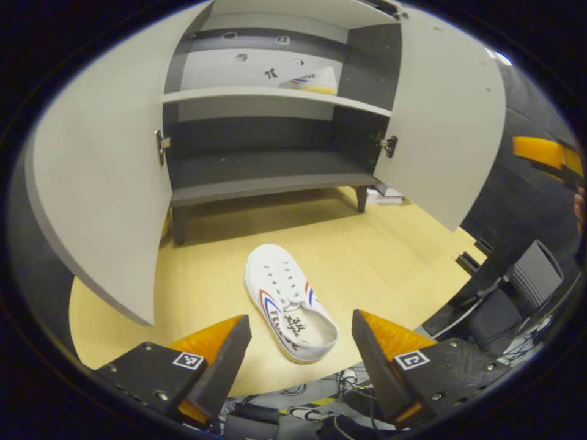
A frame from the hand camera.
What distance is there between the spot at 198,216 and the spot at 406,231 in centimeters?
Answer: Roughly 54.6 centimetres in a straight line.
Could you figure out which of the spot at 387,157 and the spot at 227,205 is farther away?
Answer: The spot at 227,205 sits farther back.
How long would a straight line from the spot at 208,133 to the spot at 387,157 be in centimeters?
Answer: Close to 53.2 centimetres.
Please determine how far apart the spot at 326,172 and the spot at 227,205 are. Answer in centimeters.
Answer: Around 26.6 centimetres, point to point.
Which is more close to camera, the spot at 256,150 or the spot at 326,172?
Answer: The closer one is the spot at 326,172.
